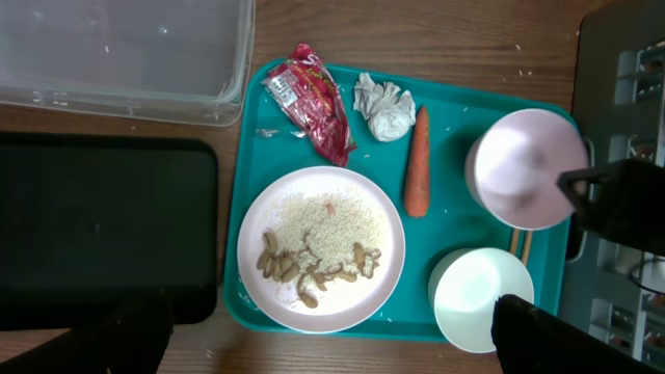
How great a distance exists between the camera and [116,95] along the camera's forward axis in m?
0.274

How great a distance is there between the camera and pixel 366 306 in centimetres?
38.8

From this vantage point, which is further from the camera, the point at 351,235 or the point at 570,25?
the point at 570,25

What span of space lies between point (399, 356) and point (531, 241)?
22.2 centimetres

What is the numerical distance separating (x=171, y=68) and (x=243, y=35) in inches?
5.21

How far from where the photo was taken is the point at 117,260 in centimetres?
35.8

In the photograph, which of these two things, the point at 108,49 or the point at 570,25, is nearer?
the point at 108,49

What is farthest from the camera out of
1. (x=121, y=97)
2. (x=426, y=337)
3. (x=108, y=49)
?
(x=426, y=337)

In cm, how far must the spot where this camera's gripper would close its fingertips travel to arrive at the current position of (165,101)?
25.8

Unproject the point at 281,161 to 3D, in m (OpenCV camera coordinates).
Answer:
(-0.059, -0.030, 0.381)

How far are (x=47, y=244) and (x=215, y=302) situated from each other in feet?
0.600

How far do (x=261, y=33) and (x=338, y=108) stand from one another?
0.400ft

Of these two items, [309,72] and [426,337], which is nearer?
[309,72]

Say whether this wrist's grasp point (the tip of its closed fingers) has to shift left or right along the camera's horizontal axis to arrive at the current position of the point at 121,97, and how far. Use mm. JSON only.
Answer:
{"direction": "left", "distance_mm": 175}

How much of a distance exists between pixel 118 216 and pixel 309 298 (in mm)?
224

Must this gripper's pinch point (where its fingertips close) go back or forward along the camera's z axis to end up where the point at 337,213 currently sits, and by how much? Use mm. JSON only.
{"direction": "forward", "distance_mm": 289}

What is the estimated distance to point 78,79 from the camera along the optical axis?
349 mm

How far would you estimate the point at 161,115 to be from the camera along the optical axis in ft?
1.155

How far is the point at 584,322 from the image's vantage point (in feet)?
1.296

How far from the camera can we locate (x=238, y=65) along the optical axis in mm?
275

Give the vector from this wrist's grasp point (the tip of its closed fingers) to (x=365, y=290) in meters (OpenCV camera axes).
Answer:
(0.038, 0.085, 0.296)

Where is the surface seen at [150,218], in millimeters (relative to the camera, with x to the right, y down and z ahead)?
(-198, 33, 362)

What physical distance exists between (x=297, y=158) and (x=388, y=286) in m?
0.179

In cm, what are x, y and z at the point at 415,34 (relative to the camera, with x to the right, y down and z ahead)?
(9.8, -18.4, 40.4)

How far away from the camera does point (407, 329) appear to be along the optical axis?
1.319 ft

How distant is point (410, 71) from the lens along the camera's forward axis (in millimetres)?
405

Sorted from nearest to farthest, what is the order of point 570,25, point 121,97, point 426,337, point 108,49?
point 121,97, point 108,49, point 426,337, point 570,25
